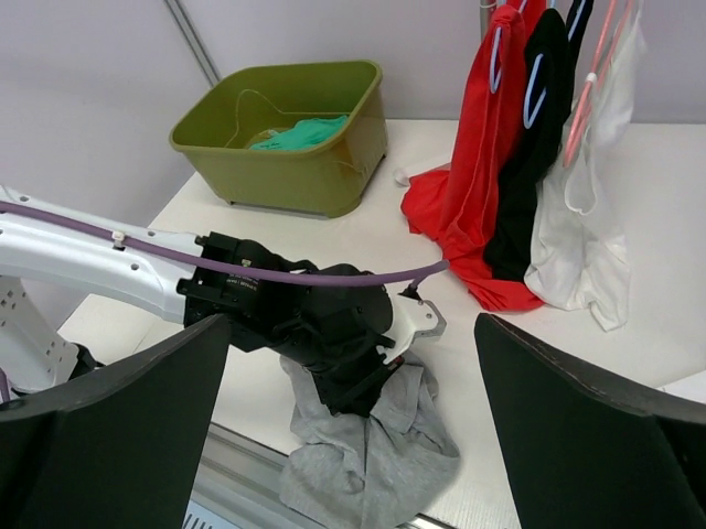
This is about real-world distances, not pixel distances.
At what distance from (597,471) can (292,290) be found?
318 mm

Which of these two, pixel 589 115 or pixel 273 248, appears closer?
pixel 589 115

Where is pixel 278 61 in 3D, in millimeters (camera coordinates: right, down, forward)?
(-175, -482, 987)

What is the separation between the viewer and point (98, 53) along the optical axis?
0.849m

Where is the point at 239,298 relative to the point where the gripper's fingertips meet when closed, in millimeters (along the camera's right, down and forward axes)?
(-88, 5, 189)

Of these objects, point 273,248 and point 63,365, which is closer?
point 63,365

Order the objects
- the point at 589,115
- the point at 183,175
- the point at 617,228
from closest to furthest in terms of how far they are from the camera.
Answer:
the point at 589,115
the point at 617,228
the point at 183,175

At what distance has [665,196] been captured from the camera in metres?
0.634

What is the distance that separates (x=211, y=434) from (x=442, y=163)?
0.581 meters

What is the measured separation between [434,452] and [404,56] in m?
0.733

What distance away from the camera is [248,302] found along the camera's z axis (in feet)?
1.114

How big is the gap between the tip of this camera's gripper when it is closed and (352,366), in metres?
0.294

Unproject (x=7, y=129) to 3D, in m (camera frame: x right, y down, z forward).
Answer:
(-0.602, -0.244, 0.740)

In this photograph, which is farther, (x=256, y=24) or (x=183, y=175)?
(x=183, y=175)

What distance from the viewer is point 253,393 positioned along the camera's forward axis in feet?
1.982

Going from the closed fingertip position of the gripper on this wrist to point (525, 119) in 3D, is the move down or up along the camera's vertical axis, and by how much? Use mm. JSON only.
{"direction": "up", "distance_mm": 179}

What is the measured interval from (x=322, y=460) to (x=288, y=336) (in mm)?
207

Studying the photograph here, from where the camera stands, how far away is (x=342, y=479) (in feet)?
1.587

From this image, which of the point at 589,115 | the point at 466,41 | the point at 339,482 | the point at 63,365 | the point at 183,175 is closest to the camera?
the point at 589,115

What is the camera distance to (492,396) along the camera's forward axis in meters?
0.134

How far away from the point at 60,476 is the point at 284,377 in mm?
558

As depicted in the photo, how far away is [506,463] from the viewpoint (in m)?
0.122

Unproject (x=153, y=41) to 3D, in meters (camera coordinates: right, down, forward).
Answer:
(-0.445, -0.509, 0.947)

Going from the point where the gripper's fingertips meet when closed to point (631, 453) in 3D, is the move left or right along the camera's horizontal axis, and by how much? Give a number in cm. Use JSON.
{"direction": "right", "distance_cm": 4.5}

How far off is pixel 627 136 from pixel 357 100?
1.606ft

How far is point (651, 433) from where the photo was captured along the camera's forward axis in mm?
62

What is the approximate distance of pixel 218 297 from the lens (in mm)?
333
